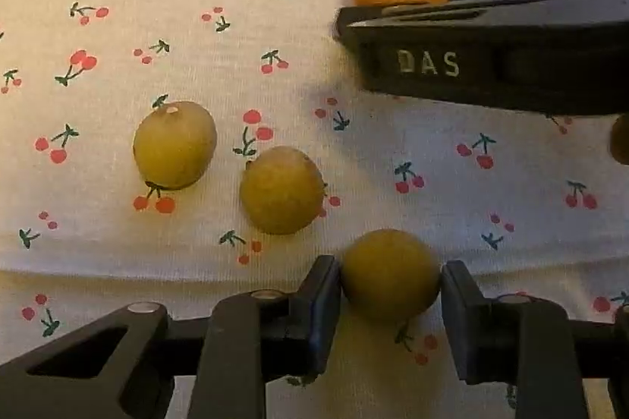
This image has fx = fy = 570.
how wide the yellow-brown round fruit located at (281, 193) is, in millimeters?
Close to 25 millimeters.
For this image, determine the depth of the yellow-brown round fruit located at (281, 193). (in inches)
Approximately 6.3 inches.
